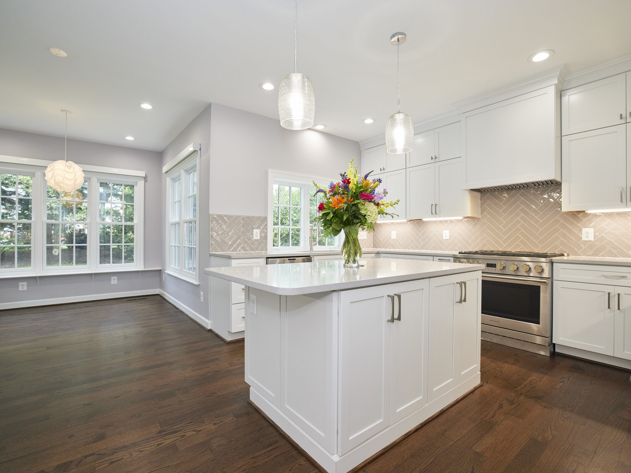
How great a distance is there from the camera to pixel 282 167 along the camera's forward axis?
4.19 m

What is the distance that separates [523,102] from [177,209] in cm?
471

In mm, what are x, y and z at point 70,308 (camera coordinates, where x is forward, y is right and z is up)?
(4595, -3704, -1093)

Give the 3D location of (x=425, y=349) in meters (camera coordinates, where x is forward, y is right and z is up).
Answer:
(1.85, 0.64, -0.67)

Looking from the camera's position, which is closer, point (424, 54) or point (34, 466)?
point (34, 466)

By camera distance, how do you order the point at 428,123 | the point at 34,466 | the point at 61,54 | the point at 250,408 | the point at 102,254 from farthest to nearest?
the point at 102,254 → the point at 428,123 → the point at 61,54 → the point at 250,408 → the point at 34,466

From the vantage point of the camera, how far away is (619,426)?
1858mm

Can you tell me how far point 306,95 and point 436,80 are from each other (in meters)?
2.05

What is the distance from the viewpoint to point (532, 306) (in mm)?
3037

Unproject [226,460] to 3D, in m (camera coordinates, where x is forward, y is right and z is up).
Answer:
(1.53, -0.44, -1.11)

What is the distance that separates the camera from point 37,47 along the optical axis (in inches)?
99.3

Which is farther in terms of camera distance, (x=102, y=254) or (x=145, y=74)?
(x=102, y=254)

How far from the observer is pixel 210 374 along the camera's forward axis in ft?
8.19

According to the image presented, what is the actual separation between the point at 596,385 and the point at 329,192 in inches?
96.5

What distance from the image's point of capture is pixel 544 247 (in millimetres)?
3431

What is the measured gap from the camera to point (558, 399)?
215 centimetres

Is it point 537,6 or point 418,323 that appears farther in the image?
point 537,6

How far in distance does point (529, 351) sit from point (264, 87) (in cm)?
372

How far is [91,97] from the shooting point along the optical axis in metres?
3.48

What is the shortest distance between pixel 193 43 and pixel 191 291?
2.97m

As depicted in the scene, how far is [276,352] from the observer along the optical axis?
5.78 feet

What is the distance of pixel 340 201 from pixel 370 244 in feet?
11.3

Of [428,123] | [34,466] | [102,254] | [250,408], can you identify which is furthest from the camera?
[102,254]
